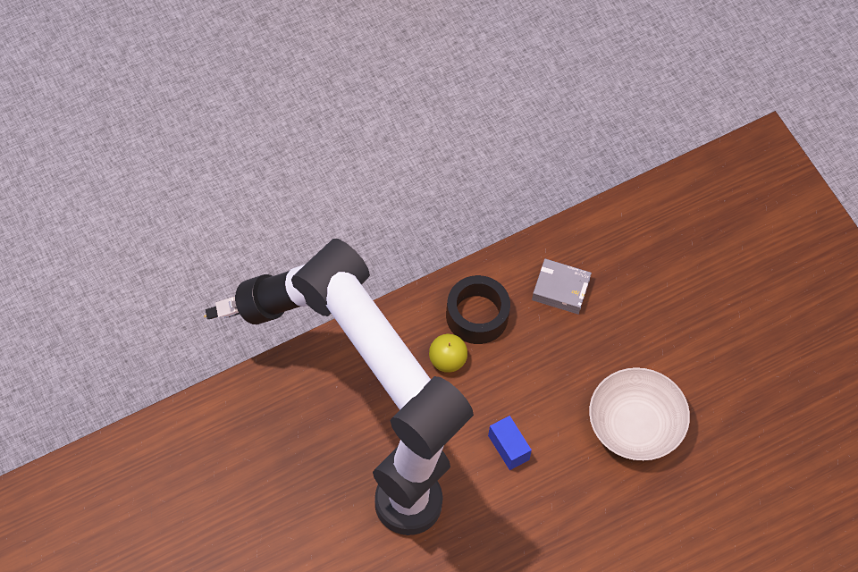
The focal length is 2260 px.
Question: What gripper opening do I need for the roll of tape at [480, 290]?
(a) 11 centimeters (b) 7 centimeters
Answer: (a)

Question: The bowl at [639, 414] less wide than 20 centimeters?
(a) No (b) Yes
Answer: (b)

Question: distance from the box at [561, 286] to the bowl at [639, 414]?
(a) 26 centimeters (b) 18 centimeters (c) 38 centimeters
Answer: (a)

